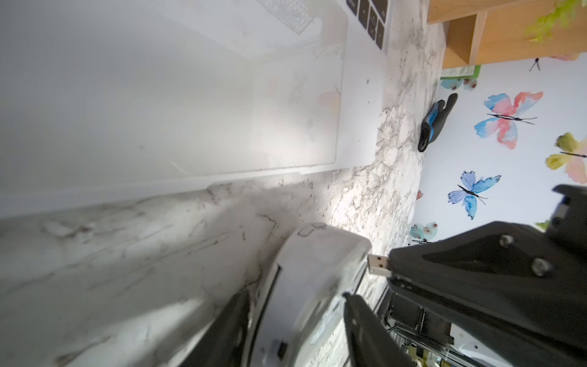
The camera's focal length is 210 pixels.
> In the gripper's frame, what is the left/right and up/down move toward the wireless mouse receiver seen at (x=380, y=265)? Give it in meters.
0.041 m to the right and 0.011 m up, then it's aligned.
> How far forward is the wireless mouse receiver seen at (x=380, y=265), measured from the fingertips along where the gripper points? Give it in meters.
0.011 m along the approach axis.
